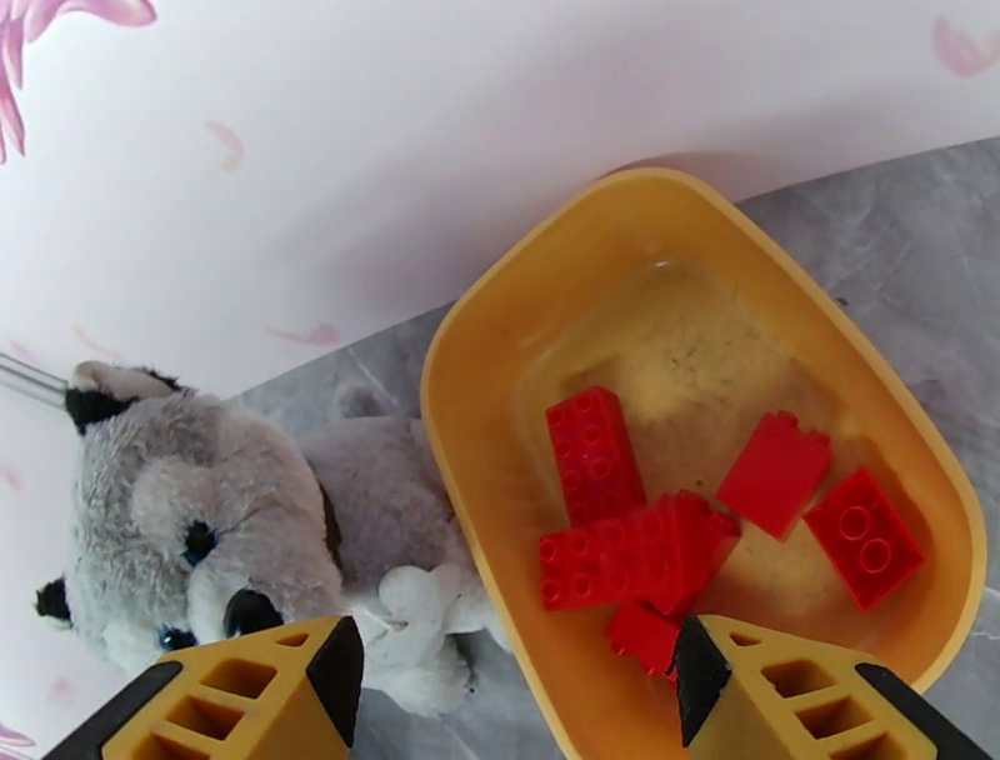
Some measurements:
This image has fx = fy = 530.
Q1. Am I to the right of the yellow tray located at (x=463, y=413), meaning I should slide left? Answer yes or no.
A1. yes

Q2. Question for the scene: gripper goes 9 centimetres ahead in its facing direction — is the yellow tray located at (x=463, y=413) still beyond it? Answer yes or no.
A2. yes

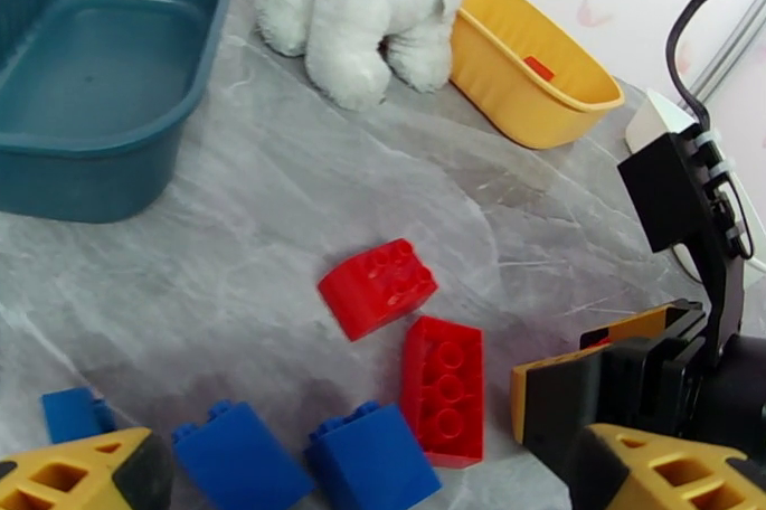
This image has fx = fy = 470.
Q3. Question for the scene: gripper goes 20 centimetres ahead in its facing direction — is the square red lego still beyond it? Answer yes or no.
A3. no

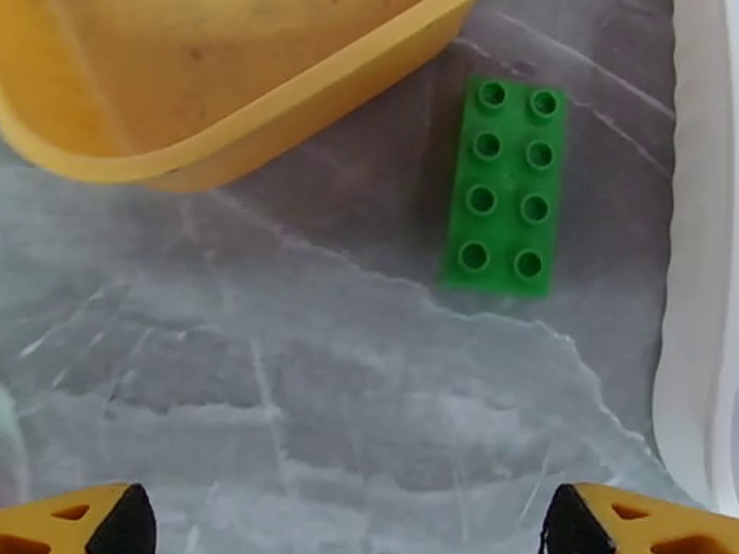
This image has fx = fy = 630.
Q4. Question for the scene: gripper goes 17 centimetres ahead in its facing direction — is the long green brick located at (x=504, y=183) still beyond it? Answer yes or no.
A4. no

